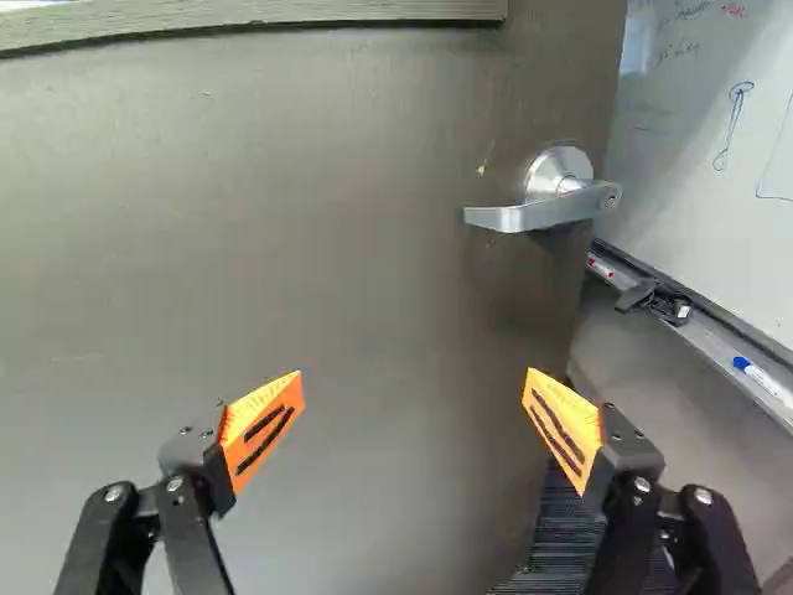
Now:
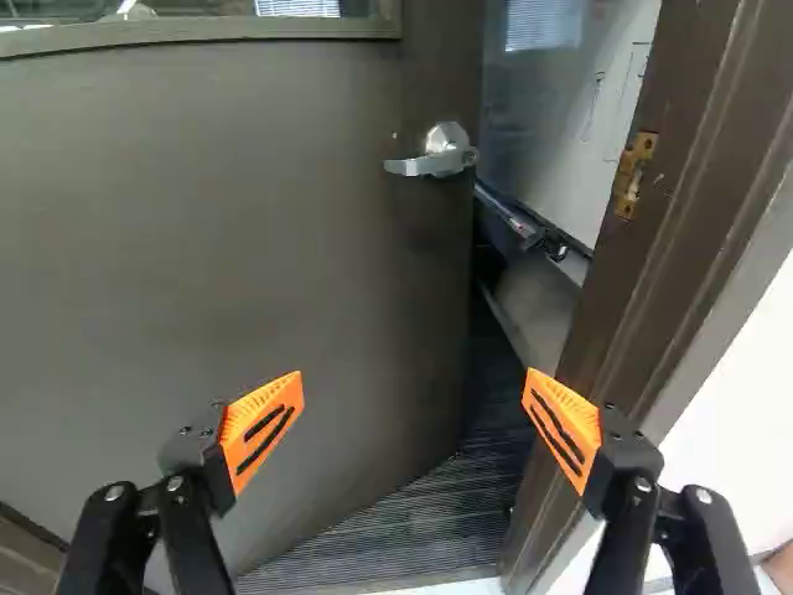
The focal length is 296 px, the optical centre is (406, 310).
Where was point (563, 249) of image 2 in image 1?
[684, 310]
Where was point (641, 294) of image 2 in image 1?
out of view
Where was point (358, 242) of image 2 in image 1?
[418, 322]
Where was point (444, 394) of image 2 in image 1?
[516, 504]
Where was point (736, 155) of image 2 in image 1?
out of view
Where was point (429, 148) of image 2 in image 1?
[532, 185]
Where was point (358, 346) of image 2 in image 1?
[408, 455]
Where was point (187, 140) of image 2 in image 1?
[164, 186]
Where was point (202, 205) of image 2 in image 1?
[188, 281]
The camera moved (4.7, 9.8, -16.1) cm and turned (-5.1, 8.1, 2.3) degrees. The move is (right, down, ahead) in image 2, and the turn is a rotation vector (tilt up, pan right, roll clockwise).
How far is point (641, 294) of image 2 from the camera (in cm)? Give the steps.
Match in image 1: out of view, so can't triangulate
Depth by eye ~ 24.5 cm
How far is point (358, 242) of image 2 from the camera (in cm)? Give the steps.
Match in image 1: (418, 322)
Lens distortion: small
Corrected for the turn = (418, 322) rotated by (5.1, -8.1, -2.3) degrees = (376, 296)
Shift in y = 296 - 242 = 54 px
Pixels from centre = 296 - 310 = -14 px
Depth = (focal length * move down - pixels from centre * move ahead) / shift = (296 * 9.8 - (-14) * (-16.1)) / 54 = (2900.8 - 225.4) / 54 = 2675.4 / 54 = 49.5 cm
